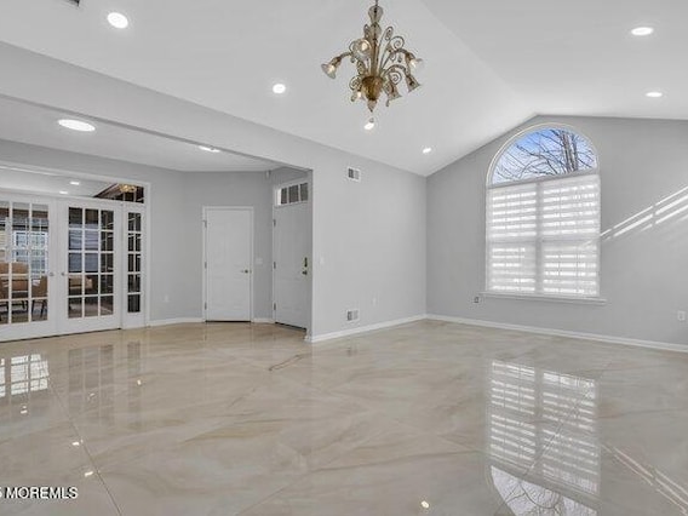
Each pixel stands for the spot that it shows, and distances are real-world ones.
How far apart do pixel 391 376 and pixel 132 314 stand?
15.9 feet

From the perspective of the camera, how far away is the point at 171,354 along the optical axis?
192 inches

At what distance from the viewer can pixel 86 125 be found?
4.81 m

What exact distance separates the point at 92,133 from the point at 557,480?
5986 mm

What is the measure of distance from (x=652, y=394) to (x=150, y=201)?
7.24m

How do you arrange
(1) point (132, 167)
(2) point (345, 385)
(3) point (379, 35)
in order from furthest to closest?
(1) point (132, 167), (2) point (345, 385), (3) point (379, 35)

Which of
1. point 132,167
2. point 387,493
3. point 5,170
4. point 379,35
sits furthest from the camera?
point 132,167

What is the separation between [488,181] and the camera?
22.7 ft

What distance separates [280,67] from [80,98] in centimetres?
178

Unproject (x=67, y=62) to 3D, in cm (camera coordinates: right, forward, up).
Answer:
(-228, 328, 161)

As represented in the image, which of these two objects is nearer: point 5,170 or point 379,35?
point 379,35

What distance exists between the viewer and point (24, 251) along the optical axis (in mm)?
5665

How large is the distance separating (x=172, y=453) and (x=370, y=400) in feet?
5.16

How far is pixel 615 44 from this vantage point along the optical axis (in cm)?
358

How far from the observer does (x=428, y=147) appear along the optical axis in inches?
254

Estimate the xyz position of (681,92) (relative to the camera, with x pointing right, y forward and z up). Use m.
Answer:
(3.62, 4.34, 1.78)

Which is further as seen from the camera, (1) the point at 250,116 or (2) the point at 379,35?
(1) the point at 250,116

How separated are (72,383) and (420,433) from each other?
10.6 ft

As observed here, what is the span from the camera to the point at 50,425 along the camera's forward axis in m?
2.83

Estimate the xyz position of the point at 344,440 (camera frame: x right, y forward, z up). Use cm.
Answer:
(0, 263, -120)

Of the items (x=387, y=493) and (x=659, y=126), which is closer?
(x=387, y=493)

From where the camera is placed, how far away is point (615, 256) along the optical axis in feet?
18.7

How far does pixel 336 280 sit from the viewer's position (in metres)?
5.96
